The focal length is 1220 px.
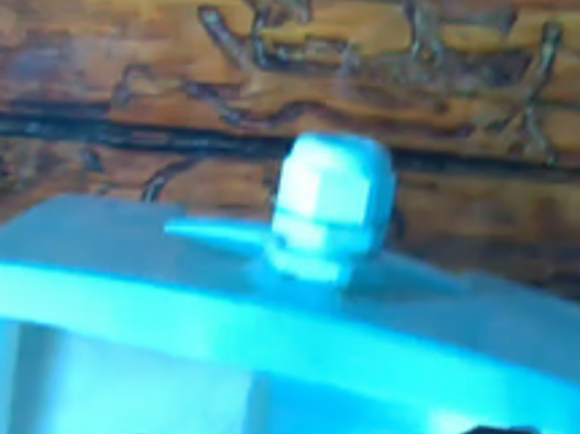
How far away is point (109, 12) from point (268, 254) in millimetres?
188

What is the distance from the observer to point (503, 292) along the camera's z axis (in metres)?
0.33

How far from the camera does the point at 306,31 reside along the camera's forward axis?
0.45m

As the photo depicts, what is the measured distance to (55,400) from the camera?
304mm

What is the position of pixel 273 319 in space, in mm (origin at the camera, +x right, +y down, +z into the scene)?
(-3, 22, 270)

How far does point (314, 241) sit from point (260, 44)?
178 millimetres

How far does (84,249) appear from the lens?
11.69 inches

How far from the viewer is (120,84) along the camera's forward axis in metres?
0.46

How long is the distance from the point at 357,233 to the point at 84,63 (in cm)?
20.4

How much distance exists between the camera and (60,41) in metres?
0.46

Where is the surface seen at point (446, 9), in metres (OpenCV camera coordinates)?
(0.057, -0.076, 0.441)

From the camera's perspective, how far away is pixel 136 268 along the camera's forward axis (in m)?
0.28

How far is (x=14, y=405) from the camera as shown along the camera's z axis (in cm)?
30.1

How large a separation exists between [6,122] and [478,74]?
0.588 ft

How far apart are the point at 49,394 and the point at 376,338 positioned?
0.09 meters

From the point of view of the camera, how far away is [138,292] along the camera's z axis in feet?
0.89

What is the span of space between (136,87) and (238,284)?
0.637 feet

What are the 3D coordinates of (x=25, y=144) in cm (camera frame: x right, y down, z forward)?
(-10.0, -2.8, 46.7)
